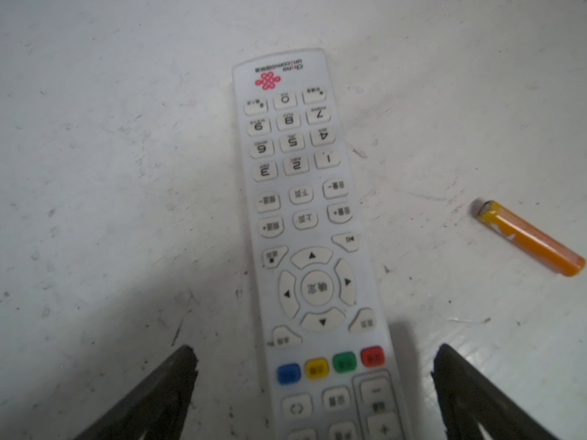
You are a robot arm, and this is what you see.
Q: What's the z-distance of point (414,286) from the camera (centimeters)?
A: 11.0 centimeters
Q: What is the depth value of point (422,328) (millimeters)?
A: 106 millimeters
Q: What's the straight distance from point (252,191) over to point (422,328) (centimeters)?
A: 9.5 centimeters
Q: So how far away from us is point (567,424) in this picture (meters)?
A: 0.091 meters
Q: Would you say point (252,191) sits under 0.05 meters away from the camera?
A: No
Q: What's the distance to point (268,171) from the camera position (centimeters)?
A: 11.5 centimeters
